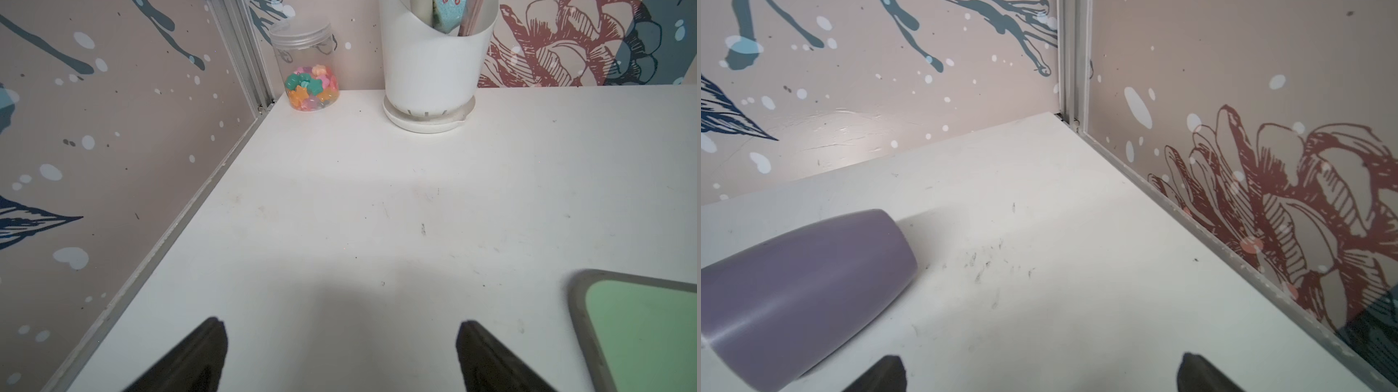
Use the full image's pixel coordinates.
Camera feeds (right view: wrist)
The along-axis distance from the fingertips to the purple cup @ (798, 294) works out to 6.6 cm.
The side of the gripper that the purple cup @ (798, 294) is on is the left.
